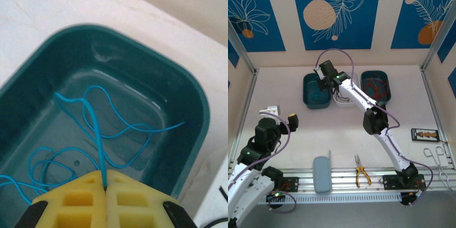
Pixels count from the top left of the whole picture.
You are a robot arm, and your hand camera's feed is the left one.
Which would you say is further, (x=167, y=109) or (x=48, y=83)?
(x=167, y=109)

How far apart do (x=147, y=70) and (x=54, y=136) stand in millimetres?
124

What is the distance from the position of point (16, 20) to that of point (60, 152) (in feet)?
0.660

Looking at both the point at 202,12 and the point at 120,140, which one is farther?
the point at 202,12

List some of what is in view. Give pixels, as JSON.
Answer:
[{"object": "light blue cables", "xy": [96, 135]}]

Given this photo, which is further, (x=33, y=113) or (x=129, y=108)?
(x=129, y=108)

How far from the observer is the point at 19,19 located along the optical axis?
258 mm

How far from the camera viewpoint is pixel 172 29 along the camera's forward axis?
0.886ft

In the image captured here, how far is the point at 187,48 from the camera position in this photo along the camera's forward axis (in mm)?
260

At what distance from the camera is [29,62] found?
16.0cm

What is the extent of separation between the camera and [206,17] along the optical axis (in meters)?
0.260

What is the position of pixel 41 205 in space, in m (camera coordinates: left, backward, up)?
(0.024, -0.061, -0.031)

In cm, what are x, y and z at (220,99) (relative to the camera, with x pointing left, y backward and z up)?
(-13.2, -23.9, 1.9)

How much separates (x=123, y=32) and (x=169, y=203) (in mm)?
245

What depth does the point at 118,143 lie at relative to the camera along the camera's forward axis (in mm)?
209

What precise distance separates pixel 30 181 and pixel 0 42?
190mm

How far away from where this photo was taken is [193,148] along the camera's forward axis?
0.148 meters

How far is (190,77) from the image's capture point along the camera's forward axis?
0.168 m
